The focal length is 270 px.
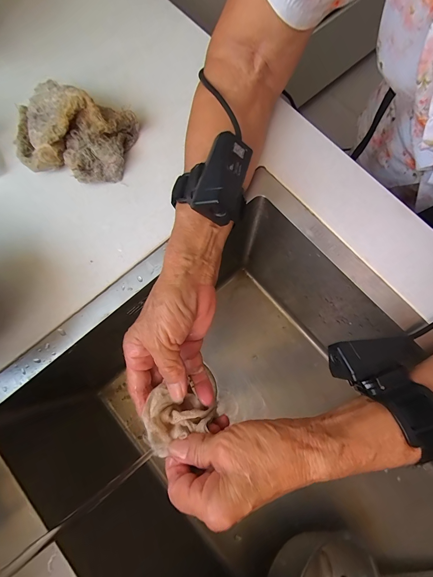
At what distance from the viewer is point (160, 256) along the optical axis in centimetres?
28.3

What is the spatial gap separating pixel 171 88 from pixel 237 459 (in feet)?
1.58

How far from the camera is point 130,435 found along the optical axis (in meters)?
0.43

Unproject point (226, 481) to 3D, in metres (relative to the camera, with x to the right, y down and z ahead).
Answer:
(0.007, 0.132, 0.187)

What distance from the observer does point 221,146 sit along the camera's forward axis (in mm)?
218

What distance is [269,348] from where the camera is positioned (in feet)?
2.21

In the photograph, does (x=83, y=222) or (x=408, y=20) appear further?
(x=83, y=222)

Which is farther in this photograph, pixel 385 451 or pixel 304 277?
pixel 304 277

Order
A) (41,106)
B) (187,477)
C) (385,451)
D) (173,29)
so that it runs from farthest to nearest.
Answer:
(173,29), (41,106), (187,477), (385,451)

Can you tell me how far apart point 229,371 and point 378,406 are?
0.46 metres

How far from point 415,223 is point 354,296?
0.10 metres

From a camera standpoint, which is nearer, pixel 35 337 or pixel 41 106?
pixel 35 337

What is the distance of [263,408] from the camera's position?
0.63 meters

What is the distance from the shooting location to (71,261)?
0.28 m

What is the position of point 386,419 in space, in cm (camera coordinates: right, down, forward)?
(12.5, 9.6, 20.2)

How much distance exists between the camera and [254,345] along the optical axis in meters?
0.67

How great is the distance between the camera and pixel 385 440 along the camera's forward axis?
0.633 ft

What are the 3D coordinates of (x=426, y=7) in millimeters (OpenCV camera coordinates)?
(138, -185, 180)

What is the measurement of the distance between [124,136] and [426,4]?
269 millimetres

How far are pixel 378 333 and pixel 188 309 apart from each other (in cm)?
21.6

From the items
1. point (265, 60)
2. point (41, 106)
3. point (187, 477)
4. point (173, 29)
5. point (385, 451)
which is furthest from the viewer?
point (173, 29)

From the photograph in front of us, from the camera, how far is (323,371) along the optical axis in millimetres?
655

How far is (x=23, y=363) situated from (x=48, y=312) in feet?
0.17
